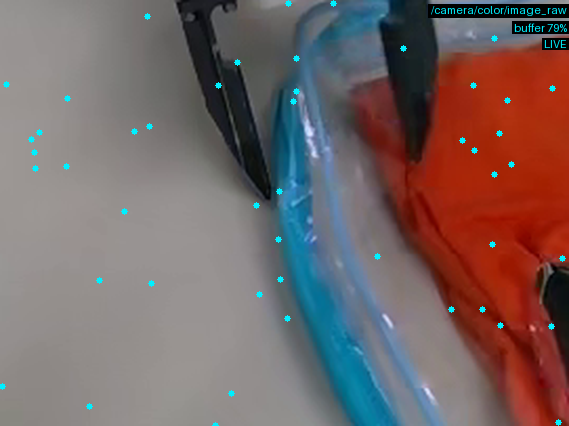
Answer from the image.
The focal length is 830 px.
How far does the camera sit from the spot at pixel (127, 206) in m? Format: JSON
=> {"value_m": 0.291}
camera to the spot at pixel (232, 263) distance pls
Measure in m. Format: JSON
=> {"value_m": 0.289}
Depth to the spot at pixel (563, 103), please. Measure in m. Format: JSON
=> {"value_m": 0.312}
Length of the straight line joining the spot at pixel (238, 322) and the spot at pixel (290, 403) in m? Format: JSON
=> {"value_m": 0.032}
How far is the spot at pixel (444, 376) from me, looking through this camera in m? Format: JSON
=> {"value_m": 0.276}
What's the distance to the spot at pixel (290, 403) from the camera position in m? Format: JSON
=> {"value_m": 0.267}
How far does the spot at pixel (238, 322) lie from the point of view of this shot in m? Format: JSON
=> {"value_m": 0.278}
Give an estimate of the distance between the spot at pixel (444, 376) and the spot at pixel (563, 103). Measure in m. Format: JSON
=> {"value_m": 0.111}
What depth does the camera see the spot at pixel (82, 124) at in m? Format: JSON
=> {"value_m": 0.307}
